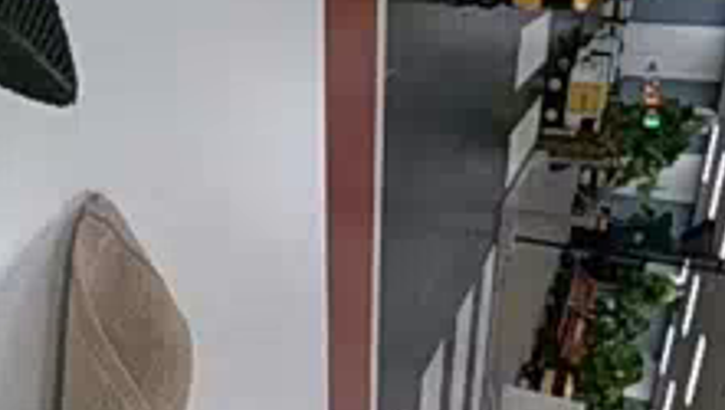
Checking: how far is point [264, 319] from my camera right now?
approximately 0.5m
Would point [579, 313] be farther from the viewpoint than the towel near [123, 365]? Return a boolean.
true
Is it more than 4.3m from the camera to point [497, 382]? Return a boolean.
true
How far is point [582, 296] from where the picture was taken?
approximately 13.0m
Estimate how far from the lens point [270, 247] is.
approximately 0.5m
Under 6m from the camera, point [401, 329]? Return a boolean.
true
